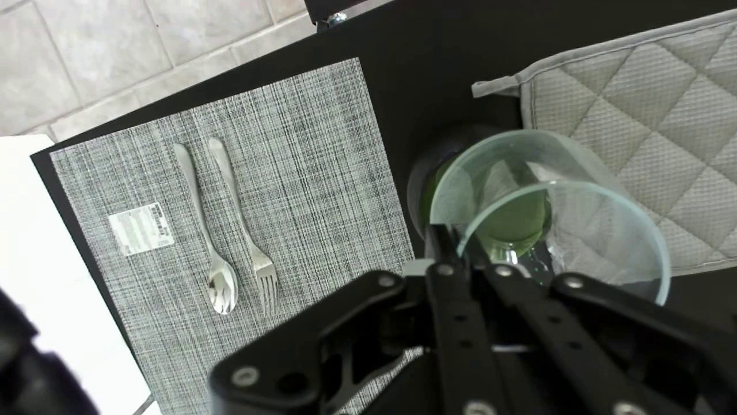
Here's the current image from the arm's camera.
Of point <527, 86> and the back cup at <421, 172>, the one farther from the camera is point <527, 86>.
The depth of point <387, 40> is 36.1 centimetres.
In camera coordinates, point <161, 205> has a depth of 42.5 centimetres.
